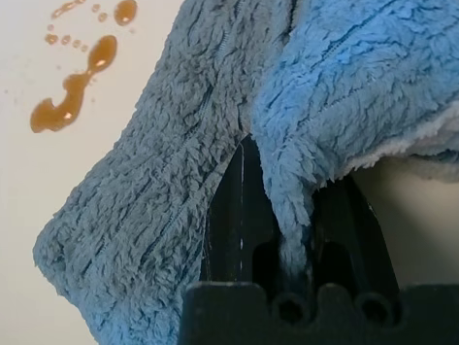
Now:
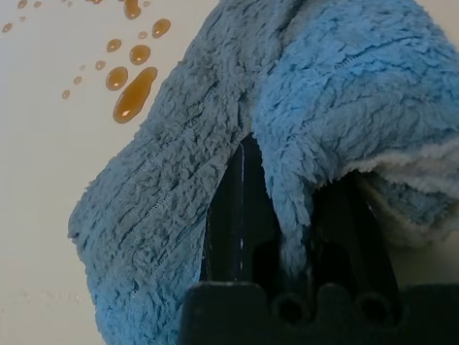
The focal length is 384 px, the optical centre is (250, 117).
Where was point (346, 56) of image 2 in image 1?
moved
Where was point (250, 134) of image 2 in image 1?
moved
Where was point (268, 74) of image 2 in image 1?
moved
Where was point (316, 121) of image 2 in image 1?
moved
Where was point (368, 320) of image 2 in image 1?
on the gripper
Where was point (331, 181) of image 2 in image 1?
on the gripper
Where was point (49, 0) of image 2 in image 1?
out of view
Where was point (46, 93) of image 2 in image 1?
out of view
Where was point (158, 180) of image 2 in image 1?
moved
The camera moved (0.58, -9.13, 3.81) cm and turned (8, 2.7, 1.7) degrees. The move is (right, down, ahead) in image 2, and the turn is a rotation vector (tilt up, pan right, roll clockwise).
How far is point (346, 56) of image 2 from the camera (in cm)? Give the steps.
Same point in image 1: it moved, so can't triangulate
Estimated depth ≈ 9.5 cm
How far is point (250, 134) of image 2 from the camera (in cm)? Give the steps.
Same point in image 1: it moved, so can't triangulate
Estimated depth ≈ 11.2 cm
